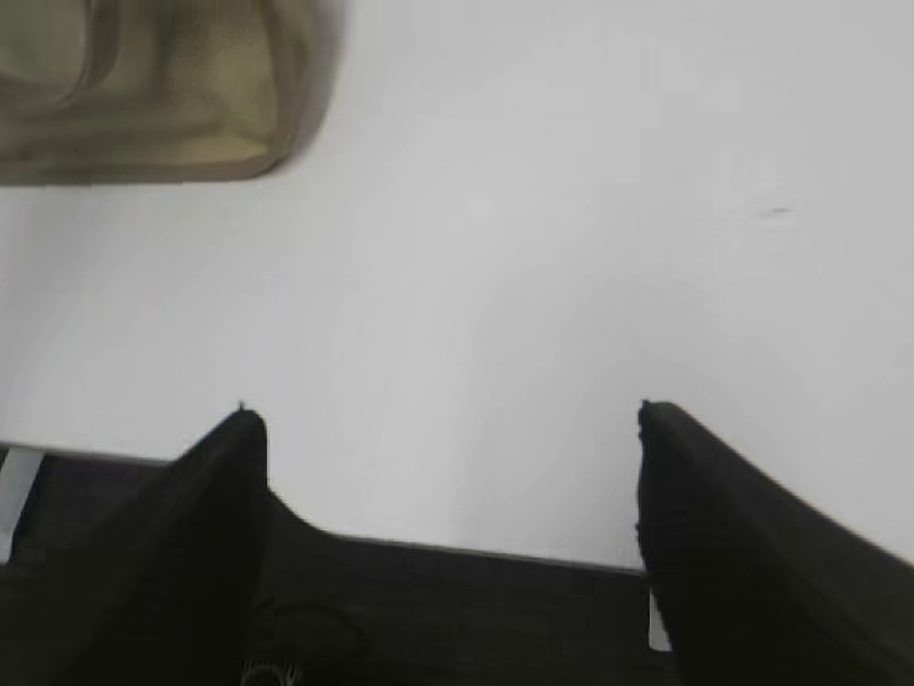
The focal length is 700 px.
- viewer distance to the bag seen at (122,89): 14.5 inches
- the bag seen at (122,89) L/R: left
